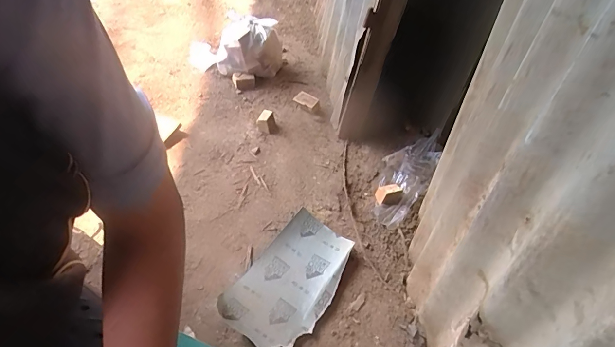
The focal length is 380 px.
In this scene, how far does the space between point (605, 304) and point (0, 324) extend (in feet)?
1.854

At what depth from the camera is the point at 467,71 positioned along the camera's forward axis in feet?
2.337

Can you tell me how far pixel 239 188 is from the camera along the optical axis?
0.725 meters

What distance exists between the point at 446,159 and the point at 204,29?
2.793 ft

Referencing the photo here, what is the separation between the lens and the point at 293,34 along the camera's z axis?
117.4 cm

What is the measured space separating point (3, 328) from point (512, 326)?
0.522 meters

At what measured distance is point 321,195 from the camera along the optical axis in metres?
0.728

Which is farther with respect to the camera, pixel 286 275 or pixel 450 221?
pixel 286 275

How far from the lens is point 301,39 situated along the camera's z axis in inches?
45.11

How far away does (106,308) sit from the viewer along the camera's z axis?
13.12 inches

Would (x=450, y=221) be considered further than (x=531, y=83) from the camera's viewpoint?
Yes

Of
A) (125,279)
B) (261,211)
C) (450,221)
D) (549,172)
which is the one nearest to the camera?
(549,172)

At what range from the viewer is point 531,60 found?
0.358 m

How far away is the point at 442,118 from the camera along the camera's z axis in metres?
0.853

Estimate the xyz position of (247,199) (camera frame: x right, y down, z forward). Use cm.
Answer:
(-11.3, 4.9, 70.7)

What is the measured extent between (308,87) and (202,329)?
634 mm

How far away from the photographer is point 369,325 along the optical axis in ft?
1.881

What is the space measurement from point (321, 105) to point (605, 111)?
2.397 ft

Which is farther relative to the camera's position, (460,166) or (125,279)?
(460,166)

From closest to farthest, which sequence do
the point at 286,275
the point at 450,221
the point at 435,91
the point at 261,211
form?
the point at 450,221
the point at 286,275
the point at 261,211
the point at 435,91

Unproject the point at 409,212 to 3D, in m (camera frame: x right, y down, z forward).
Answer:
(0.199, 0.076, 0.732)

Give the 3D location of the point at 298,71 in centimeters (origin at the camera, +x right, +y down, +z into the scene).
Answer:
(-2.3, -27.5, 101.8)

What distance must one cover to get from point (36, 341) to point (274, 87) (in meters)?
0.716
